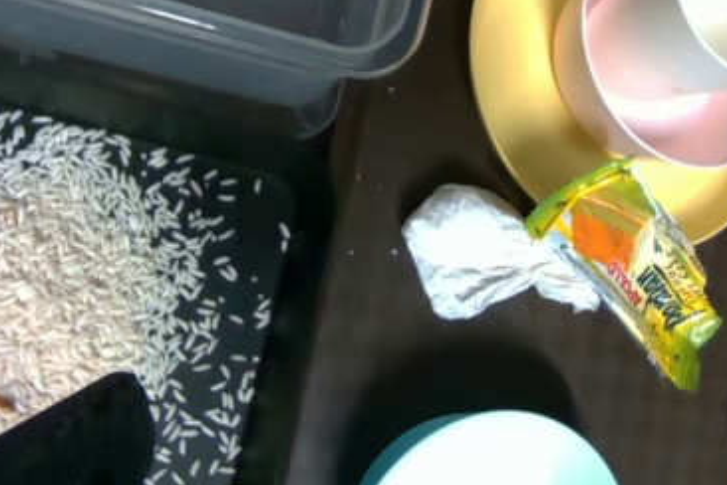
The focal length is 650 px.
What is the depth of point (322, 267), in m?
0.270
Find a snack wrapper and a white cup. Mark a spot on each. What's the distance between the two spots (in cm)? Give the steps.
Snack wrapper: at (602, 221), depth ≈ 27.5 cm
White cup: at (704, 26), depth ≈ 25.8 cm
Difference across the image ≈ 8.7 cm
Depth difference = 27.5 − 25.8 = 1.7 cm
Straight-line distance = √(difference across the image² + depth difference²) = √(8.7² + 1.7²) = 8.9 cm
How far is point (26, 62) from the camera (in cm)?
24.0
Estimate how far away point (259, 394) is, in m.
0.257
